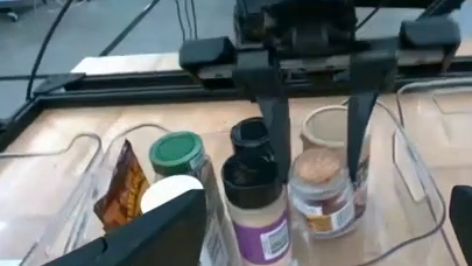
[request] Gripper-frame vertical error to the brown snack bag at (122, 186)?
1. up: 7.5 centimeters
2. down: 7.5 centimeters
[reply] 2. down: 7.5 centimeters
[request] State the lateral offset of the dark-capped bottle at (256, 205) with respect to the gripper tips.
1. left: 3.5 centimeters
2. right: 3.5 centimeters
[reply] 1. left: 3.5 centimeters
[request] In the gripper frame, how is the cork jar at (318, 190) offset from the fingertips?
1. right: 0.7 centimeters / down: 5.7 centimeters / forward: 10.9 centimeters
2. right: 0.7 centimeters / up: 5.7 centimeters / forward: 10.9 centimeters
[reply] 1. right: 0.7 centimeters / down: 5.7 centimeters / forward: 10.9 centimeters
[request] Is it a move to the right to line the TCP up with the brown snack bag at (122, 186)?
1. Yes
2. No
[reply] 2. No
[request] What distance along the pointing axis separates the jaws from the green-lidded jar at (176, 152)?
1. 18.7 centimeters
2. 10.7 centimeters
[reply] 1. 18.7 centimeters
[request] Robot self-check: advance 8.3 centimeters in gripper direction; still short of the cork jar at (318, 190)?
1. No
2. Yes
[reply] 2. Yes
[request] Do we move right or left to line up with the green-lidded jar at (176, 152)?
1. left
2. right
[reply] 1. left
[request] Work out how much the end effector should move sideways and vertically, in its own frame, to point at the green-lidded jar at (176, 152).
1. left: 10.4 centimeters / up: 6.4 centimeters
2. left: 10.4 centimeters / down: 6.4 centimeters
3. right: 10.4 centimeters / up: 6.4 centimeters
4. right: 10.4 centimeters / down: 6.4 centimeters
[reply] 2. left: 10.4 centimeters / down: 6.4 centimeters
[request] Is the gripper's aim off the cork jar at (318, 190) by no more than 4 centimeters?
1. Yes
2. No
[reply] 2. No
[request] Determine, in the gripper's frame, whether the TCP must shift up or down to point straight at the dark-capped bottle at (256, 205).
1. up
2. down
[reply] 2. down
